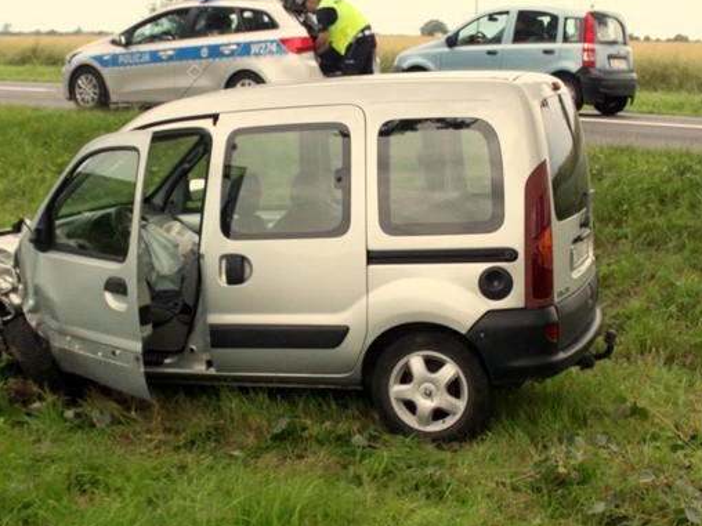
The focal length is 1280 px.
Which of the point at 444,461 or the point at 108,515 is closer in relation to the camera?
the point at 108,515

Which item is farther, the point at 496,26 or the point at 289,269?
the point at 496,26

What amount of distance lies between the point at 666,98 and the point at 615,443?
17318 mm

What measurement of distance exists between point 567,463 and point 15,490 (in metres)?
2.37

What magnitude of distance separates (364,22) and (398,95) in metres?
8.29

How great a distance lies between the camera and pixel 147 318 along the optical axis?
6.52m

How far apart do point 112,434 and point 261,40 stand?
8.92 m

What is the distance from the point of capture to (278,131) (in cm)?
645

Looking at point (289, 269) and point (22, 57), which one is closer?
point (289, 269)

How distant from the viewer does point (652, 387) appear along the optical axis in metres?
7.28

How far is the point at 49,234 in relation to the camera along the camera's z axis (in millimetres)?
6892

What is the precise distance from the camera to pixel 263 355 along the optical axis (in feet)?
21.2

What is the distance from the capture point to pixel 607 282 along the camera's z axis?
9013 mm

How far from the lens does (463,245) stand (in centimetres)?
606

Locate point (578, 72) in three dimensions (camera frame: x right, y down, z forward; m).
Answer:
(3.01, -2.53, 17.10)

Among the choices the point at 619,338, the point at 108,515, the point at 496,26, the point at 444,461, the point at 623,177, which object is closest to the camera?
the point at 108,515

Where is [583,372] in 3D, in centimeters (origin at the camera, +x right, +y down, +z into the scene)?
(133, 62, 742)

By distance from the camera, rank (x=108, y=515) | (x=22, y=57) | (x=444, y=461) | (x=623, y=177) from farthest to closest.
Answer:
(x=22, y=57) → (x=623, y=177) → (x=444, y=461) → (x=108, y=515)

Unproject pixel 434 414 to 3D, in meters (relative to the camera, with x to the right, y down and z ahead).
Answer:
(0.40, 0.74, 6.25)

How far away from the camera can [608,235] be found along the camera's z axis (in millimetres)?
9623

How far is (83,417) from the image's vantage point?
6577 mm

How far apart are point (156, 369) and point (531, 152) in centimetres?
224

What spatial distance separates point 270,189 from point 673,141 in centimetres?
833
